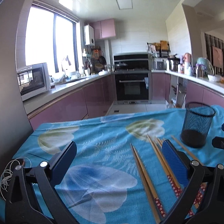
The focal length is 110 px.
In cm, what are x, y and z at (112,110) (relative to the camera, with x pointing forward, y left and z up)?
(231.2, -0.2, 2.8)

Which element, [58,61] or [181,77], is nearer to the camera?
[181,77]

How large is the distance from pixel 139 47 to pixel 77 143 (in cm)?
289.2

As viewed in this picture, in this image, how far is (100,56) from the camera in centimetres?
261.6

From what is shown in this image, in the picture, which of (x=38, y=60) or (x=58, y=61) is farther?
(x=58, y=61)

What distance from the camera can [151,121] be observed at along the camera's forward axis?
353 mm

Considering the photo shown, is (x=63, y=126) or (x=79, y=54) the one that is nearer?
(x=63, y=126)

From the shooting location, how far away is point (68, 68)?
5.055 ft

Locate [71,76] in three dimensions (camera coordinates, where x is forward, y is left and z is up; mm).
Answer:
(1697, 730, 620)

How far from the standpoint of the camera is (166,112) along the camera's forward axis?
38.7cm

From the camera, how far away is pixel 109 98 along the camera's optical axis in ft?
7.28

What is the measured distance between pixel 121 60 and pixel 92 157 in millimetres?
2743

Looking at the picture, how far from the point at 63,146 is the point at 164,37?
3.19 metres

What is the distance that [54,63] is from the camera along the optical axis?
1450mm

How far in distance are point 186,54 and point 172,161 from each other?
1.93 metres

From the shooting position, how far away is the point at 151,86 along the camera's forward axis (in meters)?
2.25

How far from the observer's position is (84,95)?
1156 mm

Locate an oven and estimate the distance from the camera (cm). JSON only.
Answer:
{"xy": [132, 85], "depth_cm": 235.8}
